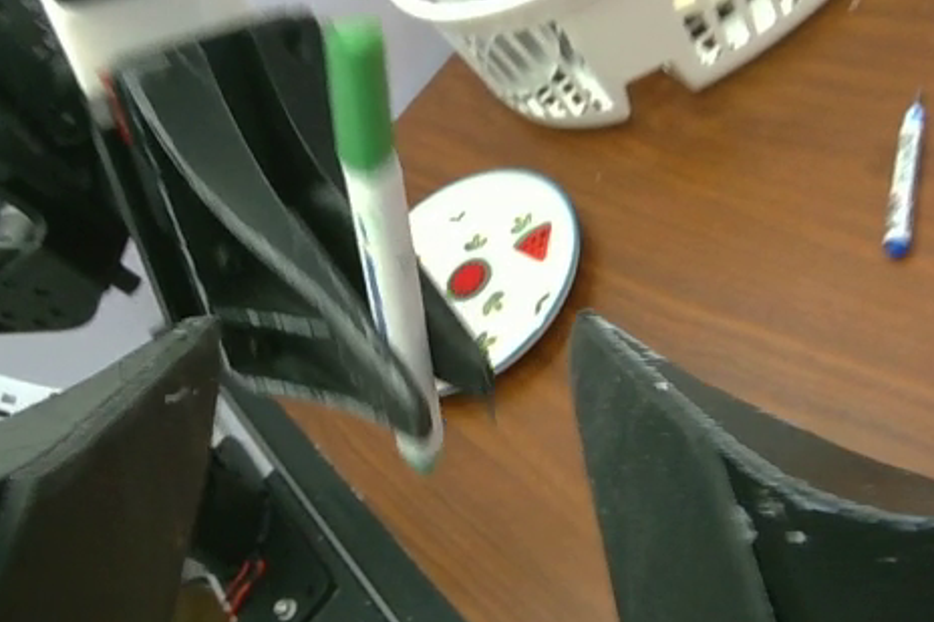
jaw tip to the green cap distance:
5.6 cm
